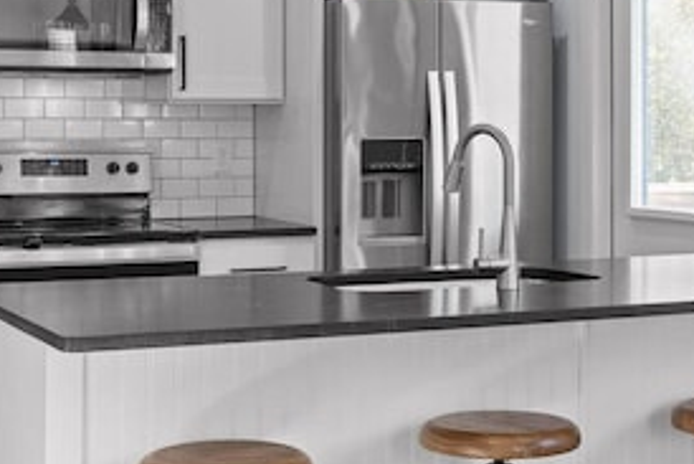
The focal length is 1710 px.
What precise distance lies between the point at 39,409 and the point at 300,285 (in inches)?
34.5

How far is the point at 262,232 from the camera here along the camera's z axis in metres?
6.06

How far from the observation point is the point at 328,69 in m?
6.09

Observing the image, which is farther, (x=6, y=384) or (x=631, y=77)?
(x=631, y=77)

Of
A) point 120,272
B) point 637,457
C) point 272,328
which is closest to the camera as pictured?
point 272,328

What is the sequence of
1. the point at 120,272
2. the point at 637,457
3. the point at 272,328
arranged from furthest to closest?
the point at 120,272 > the point at 637,457 > the point at 272,328

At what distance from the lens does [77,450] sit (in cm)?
348

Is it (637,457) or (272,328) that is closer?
(272,328)

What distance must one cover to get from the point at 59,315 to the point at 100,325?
0.18 meters

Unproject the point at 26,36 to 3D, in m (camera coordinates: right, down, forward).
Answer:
(-1.11, -0.67, 5.95)

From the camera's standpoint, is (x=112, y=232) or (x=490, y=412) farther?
(x=112, y=232)

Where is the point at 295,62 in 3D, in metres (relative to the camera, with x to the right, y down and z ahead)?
(-0.19, -0.62, 6.30)

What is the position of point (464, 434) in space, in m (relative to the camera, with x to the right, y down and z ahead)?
(0.24, 0.42, 3.50)

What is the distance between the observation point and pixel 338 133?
6062mm

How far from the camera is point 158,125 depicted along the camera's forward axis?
6.59 metres

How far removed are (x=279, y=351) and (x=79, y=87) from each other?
3.01 metres

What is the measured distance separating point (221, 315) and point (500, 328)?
28.3 inches

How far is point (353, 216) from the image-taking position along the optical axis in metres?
6.07

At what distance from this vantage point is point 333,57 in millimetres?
6075

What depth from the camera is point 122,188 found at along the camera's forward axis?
21.3 feet

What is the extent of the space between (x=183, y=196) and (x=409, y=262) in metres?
1.03

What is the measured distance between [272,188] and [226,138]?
0.96 ft

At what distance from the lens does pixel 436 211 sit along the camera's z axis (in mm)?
6069
